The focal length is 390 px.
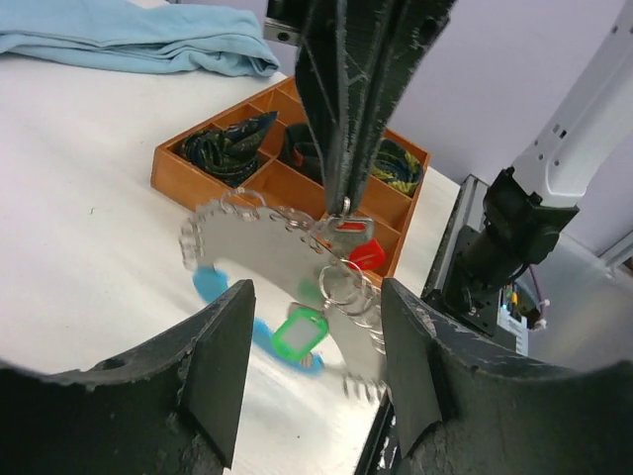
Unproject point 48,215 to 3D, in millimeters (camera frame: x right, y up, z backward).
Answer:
(-234, 18, -326)

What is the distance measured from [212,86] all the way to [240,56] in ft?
0.285

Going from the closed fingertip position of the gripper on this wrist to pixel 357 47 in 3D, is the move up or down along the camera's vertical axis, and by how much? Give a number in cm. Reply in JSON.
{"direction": "up", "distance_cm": 8.9}

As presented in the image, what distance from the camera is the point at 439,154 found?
2.500 ft

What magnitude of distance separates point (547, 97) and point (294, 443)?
26.14 inches

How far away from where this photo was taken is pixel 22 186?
0.335 meters

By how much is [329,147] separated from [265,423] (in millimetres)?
208

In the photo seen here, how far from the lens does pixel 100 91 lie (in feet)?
1.562

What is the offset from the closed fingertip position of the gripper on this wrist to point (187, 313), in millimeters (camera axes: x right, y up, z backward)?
(-108, -43, -165)

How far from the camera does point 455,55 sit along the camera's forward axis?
66.2cm

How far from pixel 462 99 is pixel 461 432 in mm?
727

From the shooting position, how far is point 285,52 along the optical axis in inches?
30.68

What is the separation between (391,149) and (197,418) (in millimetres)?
504

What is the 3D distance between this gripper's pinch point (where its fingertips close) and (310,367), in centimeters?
19.5

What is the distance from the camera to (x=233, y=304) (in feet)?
0.379

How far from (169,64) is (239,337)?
0.563m

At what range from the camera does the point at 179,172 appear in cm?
37.2

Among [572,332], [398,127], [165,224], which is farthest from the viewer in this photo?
[398,127]

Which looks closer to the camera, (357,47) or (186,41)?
(357,47)

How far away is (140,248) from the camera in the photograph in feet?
1.114

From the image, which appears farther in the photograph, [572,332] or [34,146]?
[572,332]

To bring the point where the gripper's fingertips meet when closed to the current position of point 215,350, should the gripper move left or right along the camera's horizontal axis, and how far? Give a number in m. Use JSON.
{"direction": "left", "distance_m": 0.023}

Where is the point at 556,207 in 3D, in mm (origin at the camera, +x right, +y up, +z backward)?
(239, 30, -391)

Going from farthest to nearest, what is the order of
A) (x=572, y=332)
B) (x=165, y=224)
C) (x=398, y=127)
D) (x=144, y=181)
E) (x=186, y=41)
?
(x=398, y=127) > (x=186, y=41) > (x=572, y=332) > (x=144, y=181) > (x=165, y=224)

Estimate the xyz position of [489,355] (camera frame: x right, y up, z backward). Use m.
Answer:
(0.034, -0.024, -0.077)

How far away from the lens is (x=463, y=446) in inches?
2.56

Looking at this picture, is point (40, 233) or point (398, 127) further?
point (398, 127)
